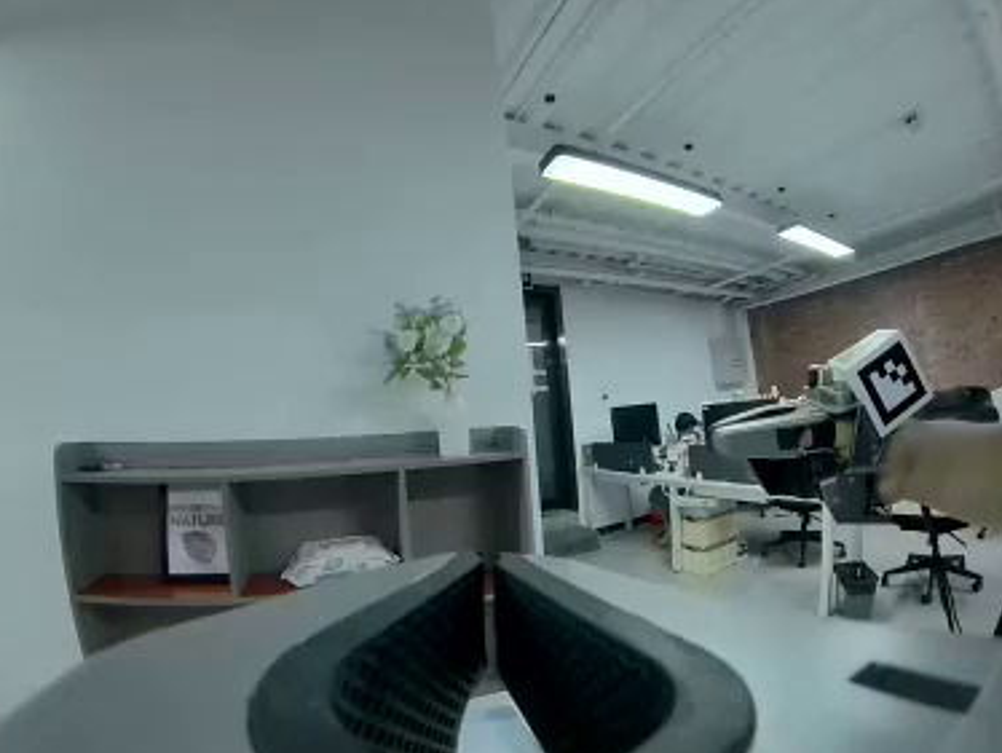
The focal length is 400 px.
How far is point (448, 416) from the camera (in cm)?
80.2
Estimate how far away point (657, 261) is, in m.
4.375
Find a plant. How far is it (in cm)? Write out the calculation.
Location: (427, 341)
Edges: (427, 306), (427, 384)
Size in pixels = 384 - 306 = 78 px
True size ~ 15.0 cm
Depth = focal length * true size / size in pixels = 400 * 15.0 / 78 = 76.9 cm
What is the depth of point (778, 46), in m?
1.475
